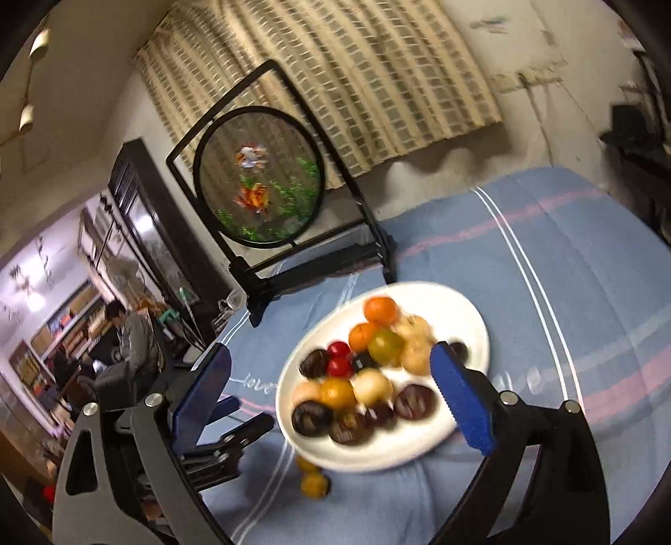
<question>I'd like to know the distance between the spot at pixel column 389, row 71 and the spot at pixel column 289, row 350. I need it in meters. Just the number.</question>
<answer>0.960</answer>
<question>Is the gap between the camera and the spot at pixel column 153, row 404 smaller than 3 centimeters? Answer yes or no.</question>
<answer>no</answer>
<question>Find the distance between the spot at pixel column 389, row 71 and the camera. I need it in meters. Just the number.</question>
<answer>0.713</answer>
